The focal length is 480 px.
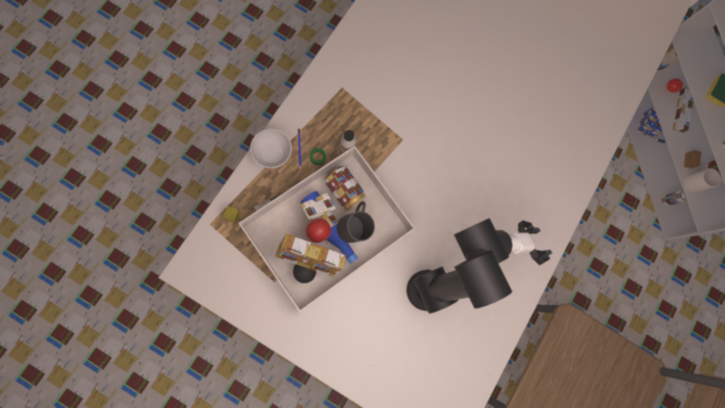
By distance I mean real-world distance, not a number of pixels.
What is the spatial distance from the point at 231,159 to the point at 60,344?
97.8 cm

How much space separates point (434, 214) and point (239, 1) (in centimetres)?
145.4

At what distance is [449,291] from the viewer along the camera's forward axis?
3.734ft

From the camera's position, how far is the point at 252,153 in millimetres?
1403

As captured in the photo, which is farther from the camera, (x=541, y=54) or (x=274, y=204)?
(x=541, y=54)

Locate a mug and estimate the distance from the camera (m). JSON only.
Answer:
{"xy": [356, 226], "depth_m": 1.387}

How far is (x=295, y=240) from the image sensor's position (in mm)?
1255

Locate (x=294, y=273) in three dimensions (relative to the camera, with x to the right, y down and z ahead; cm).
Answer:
(-18.9, 19.4, 134.0)

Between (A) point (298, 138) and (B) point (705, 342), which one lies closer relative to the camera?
(A) point (298, 138)

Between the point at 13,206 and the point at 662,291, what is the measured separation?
2.782 m

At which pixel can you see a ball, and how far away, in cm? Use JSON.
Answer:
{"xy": [303, 274], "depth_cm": 132.9}

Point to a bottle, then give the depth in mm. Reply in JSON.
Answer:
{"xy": [347, 141], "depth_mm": 1367}

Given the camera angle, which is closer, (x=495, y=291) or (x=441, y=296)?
(x=495, y=291)

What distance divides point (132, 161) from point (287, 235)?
3.707 ft

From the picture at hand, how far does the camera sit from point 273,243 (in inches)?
55.24

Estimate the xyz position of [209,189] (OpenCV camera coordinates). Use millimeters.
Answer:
(-651, -64, 2032)

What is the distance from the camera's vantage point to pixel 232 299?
1.366 m

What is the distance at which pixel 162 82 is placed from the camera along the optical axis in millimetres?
2104

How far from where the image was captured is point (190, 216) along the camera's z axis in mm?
2004

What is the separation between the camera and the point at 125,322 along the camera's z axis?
1.902 metres
